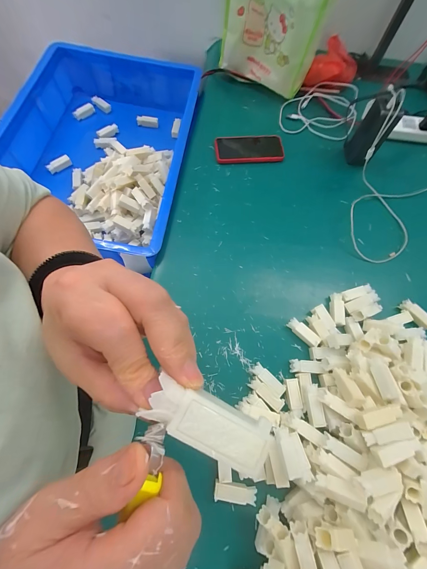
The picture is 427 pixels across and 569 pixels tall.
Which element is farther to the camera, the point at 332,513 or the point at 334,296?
the point at 334,296

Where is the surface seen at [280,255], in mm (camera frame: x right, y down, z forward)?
(140, -61, 521)

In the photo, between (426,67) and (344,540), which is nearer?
(344,540)

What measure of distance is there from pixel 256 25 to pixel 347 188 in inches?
18.50

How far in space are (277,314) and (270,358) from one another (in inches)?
3.34

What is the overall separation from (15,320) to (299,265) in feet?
1.55

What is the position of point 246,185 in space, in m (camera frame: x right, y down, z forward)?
(0.078, -0.236, 0.590)

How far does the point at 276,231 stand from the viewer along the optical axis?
0.54 meters

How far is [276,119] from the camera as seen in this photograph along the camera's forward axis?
2.254 ft

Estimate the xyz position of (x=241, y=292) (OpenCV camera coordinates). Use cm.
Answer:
(5.5, 1.6, 49.6)

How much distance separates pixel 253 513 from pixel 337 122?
0.87m

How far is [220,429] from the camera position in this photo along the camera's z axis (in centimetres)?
11.1

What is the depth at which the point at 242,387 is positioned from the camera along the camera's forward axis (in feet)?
1.42

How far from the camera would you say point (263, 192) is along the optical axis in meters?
0.58

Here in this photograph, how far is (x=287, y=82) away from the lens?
0.67 metres

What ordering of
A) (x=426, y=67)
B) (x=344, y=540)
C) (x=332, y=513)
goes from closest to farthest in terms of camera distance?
(x=344, y=540) → (x=332, y=513) → (x=426, y=67)

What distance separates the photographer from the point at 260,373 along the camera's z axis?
42.7 cm

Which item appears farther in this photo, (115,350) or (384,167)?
(384,167)

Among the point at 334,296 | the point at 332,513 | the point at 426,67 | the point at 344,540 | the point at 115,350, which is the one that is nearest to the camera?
the point at 115,350

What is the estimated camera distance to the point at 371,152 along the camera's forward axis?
0.51 m

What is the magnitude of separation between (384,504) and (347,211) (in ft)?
1.71

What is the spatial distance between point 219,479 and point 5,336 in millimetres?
360

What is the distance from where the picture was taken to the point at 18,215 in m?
0.22
